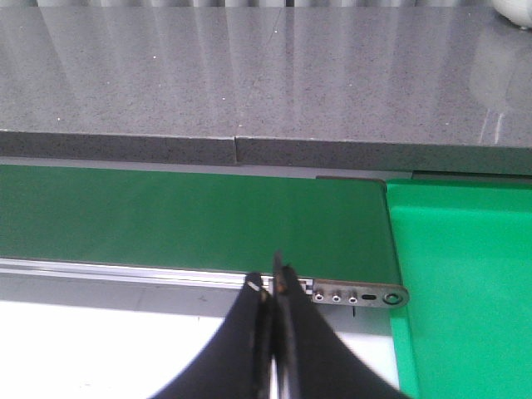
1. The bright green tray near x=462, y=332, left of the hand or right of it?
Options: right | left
right
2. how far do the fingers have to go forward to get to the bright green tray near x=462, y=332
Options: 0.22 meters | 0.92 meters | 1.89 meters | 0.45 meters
0.22 meters
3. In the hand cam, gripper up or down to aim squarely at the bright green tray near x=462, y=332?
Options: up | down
down
